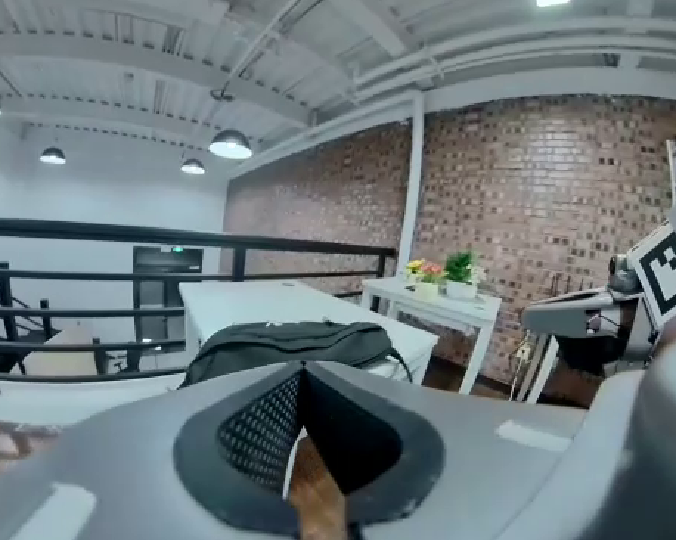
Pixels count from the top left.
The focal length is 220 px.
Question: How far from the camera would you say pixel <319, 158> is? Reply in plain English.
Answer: Maybe 308 cm.

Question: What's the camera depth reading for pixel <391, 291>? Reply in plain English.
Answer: Depth: 137 cm.

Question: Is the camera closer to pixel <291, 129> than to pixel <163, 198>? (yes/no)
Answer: yes

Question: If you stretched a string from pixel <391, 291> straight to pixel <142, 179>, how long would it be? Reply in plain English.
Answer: approx 601 cm

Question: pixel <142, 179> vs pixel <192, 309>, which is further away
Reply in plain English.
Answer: Farther: pixel <142, 179>

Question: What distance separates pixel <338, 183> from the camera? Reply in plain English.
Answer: About 282 cm from the camera.

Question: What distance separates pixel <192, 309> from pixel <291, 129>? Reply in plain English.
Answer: They're about 420 cm apart.

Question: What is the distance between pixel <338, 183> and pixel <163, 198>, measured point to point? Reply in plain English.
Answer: About 462 cm.

